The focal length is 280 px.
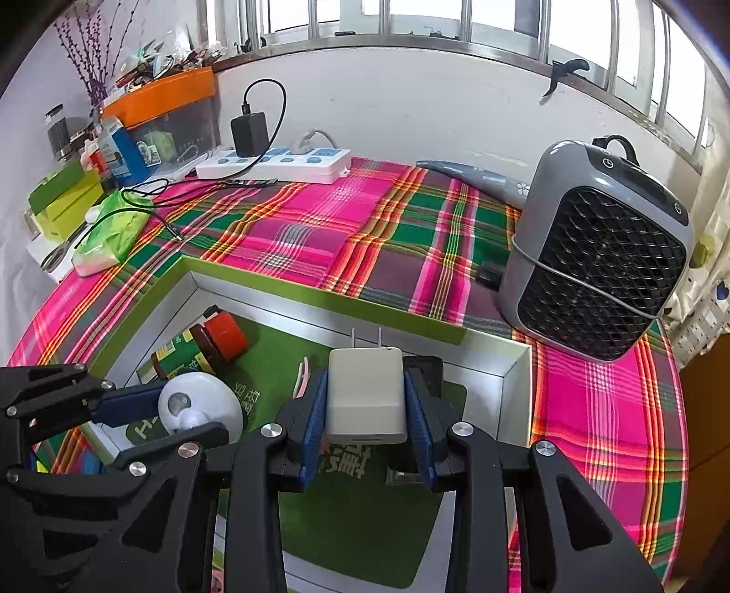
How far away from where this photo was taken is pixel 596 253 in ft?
0.349

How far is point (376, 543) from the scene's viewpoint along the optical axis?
3.78 inches

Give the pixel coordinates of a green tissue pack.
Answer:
(115, 233)

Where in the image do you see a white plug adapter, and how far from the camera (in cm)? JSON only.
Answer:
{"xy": [367, 395], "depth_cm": 10.7}

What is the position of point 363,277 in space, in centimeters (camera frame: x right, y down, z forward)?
(0.0, -2.2, 21.2)

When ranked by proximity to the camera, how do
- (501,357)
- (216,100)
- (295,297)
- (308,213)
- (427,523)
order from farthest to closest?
(216,100) → (308,213) → (295,297) → (501,357) → (427,523)

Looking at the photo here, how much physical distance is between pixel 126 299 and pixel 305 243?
0.188 m

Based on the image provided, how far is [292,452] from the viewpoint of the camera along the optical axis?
72mm

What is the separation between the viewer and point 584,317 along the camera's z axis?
0.424 feet

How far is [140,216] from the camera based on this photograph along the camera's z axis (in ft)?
0.888

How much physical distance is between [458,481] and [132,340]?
0.206m

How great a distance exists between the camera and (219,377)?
0.153 meters

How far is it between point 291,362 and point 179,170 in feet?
1.803

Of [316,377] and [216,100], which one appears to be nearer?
[316,377]

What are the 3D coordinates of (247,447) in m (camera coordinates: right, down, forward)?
(-0.033, 0.041, 0.069)

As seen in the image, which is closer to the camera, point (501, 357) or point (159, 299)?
point (501, 357)

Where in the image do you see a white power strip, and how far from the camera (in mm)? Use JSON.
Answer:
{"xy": [277, 165], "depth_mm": 324}

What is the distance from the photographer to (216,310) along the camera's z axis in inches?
6.83

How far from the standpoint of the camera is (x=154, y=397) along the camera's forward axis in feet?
0.351

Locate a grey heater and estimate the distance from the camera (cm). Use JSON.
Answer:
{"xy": [597, 279], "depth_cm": 11.4}

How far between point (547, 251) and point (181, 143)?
2.155 feet
